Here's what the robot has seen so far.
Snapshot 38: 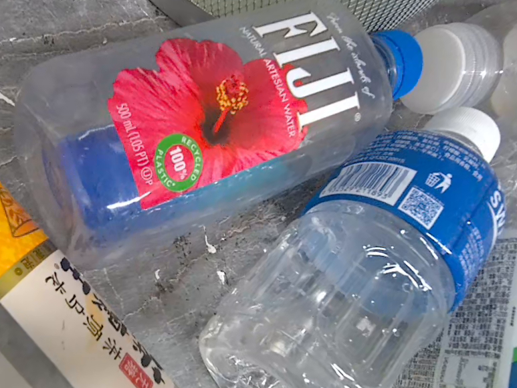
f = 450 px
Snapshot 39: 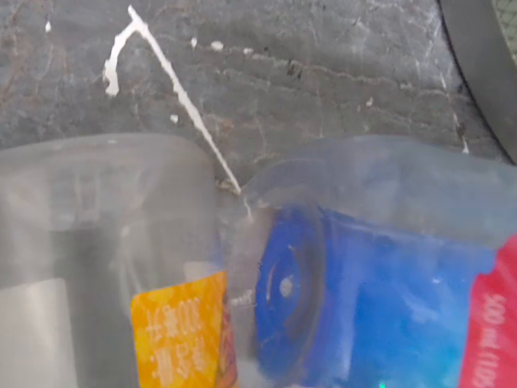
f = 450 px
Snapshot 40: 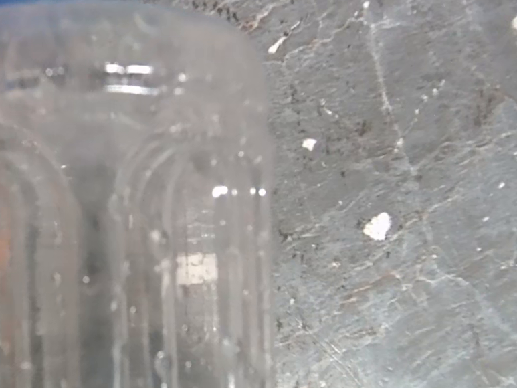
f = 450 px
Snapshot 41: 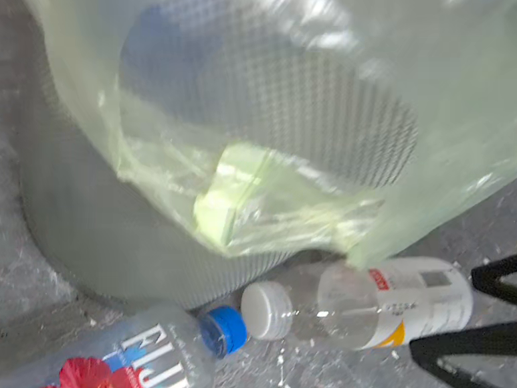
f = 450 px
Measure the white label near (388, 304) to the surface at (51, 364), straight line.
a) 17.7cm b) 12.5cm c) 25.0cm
c
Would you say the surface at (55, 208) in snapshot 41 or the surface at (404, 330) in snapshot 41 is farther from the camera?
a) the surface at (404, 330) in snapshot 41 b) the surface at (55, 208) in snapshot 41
a
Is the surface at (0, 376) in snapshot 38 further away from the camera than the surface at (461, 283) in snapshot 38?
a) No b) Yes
a
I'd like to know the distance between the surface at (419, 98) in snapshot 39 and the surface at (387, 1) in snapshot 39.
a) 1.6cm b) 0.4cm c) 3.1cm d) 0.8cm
c
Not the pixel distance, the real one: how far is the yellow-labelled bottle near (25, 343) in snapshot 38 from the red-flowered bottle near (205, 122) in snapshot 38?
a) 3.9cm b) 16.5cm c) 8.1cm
c
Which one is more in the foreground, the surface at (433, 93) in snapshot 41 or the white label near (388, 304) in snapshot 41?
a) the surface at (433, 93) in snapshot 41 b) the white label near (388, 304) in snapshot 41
a
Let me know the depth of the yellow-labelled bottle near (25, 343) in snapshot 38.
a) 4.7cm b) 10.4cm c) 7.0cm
b
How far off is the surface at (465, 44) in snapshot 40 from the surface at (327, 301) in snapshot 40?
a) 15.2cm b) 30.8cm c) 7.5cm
c
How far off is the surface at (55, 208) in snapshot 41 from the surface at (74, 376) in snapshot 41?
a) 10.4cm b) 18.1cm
a
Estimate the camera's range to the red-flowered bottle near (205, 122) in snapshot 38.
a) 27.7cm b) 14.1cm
b
